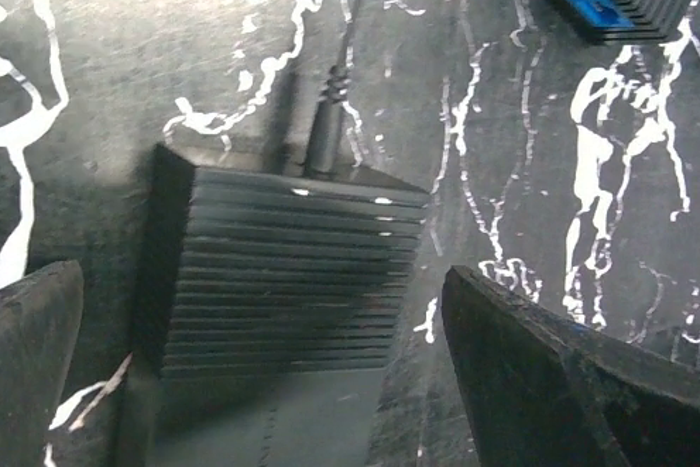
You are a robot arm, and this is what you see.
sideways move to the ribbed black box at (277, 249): 0.4 cm right
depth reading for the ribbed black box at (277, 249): 14.2 cm
